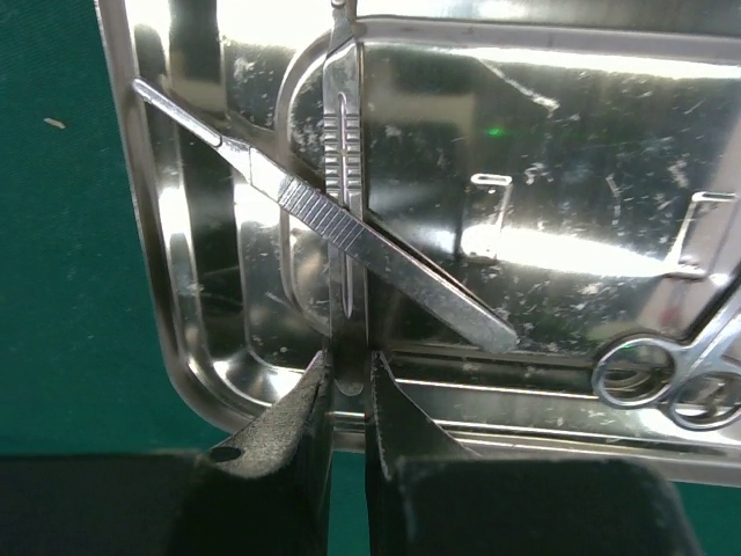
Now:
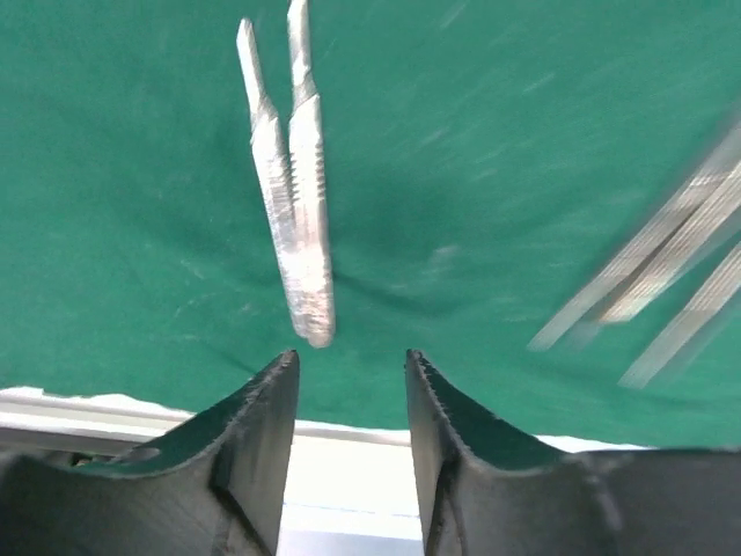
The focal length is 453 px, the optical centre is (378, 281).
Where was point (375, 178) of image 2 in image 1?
out of view
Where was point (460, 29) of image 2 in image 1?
out of view
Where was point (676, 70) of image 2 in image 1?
out of view
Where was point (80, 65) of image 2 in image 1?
out of view
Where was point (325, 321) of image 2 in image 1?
out of view
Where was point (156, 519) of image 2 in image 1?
on the gripper
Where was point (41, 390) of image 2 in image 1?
out of view
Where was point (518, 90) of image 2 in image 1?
out of view
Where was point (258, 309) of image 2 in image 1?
out of view
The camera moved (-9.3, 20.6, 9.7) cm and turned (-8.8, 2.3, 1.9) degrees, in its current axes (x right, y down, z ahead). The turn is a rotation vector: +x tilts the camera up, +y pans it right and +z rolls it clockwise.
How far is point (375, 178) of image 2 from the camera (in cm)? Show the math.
In image 1: out of view, so can't triangulate
Estimated depth ≈ 16.9 cm
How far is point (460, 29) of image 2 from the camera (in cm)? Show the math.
In image 1: out of view, so can't triangulate
Estimated depth ≈ 14.1 cm
